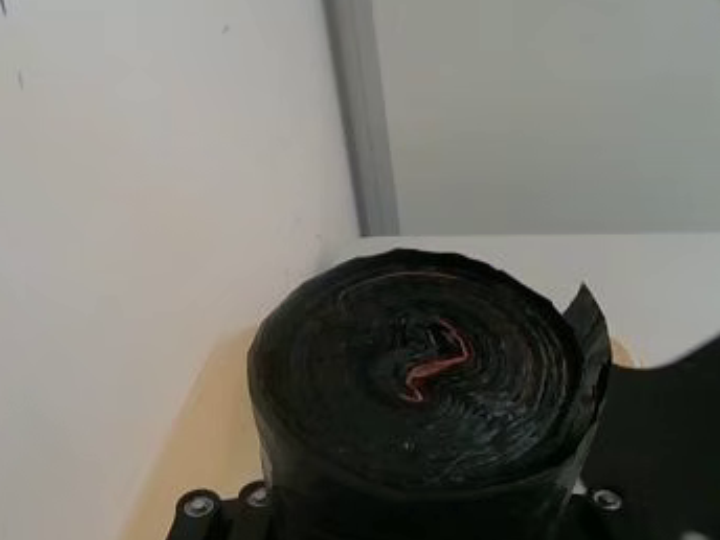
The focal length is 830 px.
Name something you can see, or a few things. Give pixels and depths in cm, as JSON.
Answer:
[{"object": "garbage bag", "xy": [428, 375], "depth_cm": 10.7}]

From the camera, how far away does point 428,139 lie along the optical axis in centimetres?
75.2

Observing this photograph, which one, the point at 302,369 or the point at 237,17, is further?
the point at 237,17

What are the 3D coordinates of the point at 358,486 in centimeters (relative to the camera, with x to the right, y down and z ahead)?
(0.0, 2.6, 9.7)

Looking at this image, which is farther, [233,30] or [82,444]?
[233,30]

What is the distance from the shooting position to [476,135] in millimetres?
743

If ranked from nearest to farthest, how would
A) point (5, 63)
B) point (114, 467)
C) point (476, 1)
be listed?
point (5, 63), point (114, 467), point (476, 1)

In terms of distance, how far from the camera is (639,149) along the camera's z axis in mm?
729

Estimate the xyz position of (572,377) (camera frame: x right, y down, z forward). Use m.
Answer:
(0.028, 0.014, 0.106)

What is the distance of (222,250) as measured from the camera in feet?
1.647

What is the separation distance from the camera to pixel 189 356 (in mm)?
467

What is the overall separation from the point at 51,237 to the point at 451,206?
0.493 m

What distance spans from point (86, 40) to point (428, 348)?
0.936 ft

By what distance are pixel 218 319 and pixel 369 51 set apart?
320 millimetres

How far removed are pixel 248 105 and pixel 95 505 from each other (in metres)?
0.263

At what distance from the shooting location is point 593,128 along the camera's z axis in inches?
28.58

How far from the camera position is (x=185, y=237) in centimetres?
45.1

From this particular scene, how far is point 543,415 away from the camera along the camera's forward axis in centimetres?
10.2
